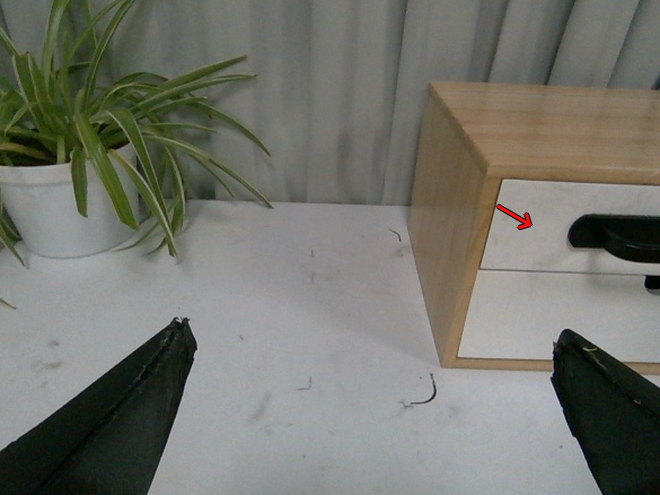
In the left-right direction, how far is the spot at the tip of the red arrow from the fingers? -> right 147 mm
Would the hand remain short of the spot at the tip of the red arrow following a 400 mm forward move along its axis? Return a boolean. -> false
